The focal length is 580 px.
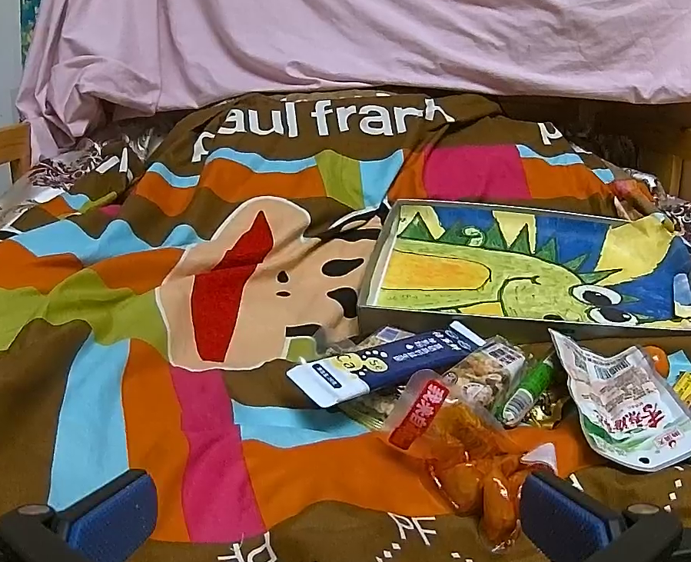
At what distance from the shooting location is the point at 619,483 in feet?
0.978

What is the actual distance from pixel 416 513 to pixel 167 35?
3.123 ft

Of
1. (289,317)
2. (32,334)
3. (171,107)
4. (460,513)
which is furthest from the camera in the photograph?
(171,107)

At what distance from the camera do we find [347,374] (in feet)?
1.245

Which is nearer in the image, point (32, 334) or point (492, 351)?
point (32, 334)

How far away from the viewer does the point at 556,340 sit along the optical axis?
422mm

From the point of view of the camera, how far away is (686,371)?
1.345 feet

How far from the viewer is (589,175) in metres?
0.752

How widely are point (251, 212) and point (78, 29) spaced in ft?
1.773

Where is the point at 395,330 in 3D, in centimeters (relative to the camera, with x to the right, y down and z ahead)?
(4.2, 4.1, 47.8)

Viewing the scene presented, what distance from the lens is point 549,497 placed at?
0.116 metres

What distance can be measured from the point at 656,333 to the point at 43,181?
76.2 centimetres

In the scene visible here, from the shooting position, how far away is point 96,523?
0.328ft

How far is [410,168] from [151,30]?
1.883 ft

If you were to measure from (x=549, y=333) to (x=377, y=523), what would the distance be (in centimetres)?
23.6

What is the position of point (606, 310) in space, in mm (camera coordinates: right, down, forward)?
(264, 26, 535)

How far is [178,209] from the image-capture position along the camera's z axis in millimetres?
632

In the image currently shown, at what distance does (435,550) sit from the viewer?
264 mm

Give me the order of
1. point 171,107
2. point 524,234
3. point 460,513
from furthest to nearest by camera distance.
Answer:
point 171,107 → point 524,234 → point 460,513

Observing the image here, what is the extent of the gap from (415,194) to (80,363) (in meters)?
0.484

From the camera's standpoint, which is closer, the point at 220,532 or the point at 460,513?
the point at 220,532

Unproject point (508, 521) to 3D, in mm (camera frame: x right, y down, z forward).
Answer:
(88, 127, 276)
